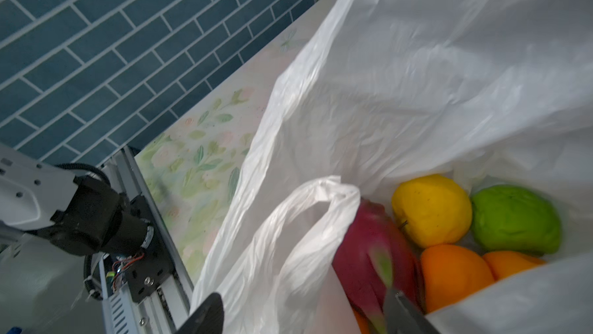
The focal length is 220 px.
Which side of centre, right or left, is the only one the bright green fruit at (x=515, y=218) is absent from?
Left.

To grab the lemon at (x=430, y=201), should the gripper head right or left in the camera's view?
Right.

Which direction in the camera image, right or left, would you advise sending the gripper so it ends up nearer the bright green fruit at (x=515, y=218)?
Right.

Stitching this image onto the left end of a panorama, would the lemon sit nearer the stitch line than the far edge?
Yes.

